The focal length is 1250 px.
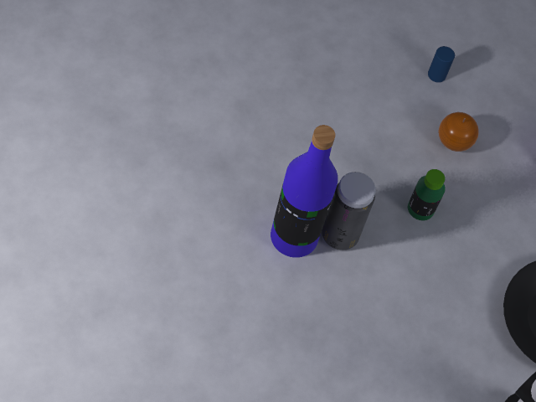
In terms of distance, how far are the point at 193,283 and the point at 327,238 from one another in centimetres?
22.2

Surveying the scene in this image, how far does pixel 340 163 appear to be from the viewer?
2.035 metres

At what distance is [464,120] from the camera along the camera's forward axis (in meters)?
2.024

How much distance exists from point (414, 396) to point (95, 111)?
683mm

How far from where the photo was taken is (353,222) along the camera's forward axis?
187.1 centimetres

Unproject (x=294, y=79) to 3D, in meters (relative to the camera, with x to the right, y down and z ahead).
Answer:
(0.044, -0.205, 2.106)

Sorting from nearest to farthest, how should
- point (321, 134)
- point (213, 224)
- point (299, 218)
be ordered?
1. point (321, 134)
2. point (299, 218)
3. point (213, 224)

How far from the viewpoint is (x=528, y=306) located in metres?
1.943

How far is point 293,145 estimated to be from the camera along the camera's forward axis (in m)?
2.042

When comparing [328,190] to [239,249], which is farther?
[239,249]

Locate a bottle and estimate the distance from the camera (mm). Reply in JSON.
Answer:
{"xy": [306, 197], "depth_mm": 1779}

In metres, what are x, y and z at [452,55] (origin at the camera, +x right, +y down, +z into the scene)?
(0.309, -0.243, 2.091)

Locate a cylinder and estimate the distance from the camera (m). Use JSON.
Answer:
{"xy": [440, 64], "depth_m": 2.092}

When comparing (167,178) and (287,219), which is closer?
(287,219)

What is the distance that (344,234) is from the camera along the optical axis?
190.7cm

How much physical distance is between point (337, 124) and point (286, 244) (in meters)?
0.265

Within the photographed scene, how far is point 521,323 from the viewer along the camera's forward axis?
6.305 feet

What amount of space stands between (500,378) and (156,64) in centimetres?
75.8

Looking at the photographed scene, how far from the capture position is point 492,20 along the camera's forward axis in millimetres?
2218
